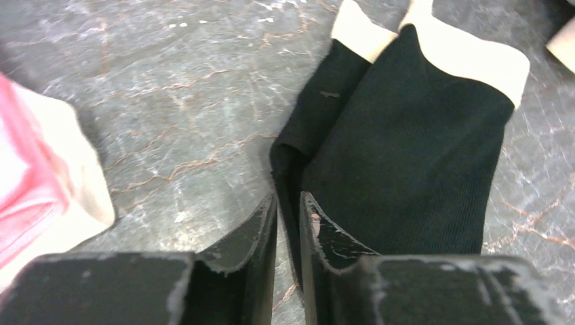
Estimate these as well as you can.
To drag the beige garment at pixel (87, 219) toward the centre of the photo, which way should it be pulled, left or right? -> Right
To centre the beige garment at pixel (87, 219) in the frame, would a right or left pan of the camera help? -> Left
